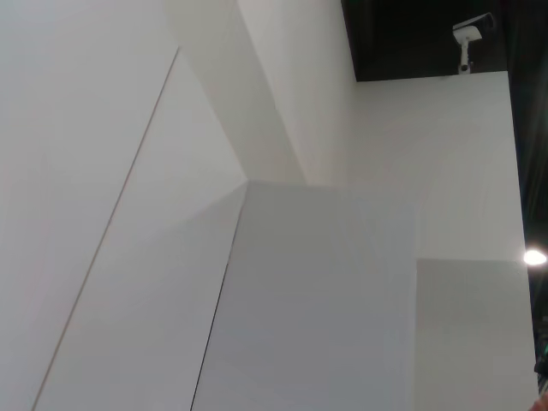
viewer distance to the surface at column 404, row 36 (feet) ... 8.5
further back: the surface at column 534, row 167 or the surface at column 426, row 257 ... surface at column 534, row 167
front-most of the surface at column 96, row 384, the surface at column 292, row 36 ... surface at column 96, row 384
depth to the surface at column 524, row 41 (feet) ... 10.2
sensor-to-surface at column 533, row 48 distance (feet) ... 10.2
